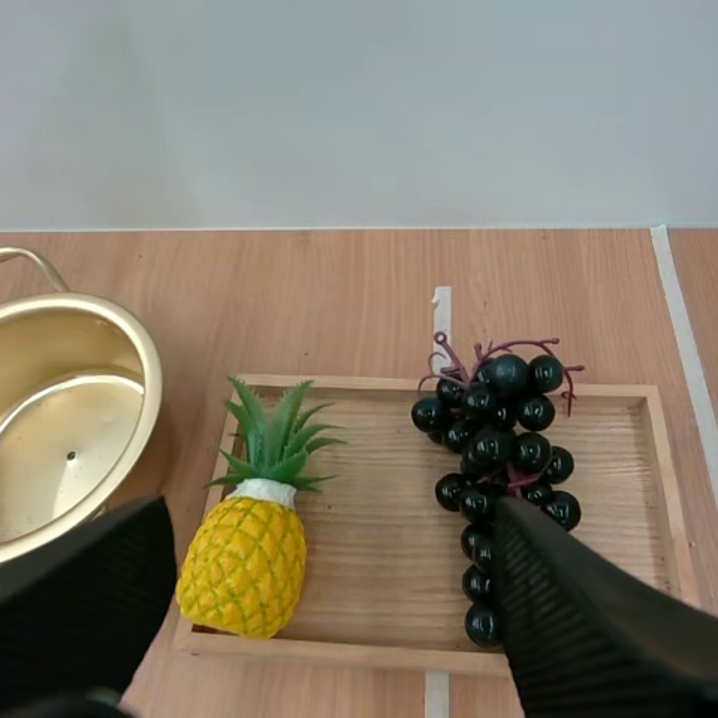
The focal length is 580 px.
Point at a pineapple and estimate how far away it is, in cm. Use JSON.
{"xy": [243, 569], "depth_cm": 26.6}
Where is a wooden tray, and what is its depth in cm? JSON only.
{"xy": [383, 605], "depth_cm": 30.7}
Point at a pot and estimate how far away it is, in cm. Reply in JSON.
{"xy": [41, 389], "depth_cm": 38.5}
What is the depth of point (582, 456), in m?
0.342
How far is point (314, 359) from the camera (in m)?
0.400
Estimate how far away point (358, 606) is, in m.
0.307
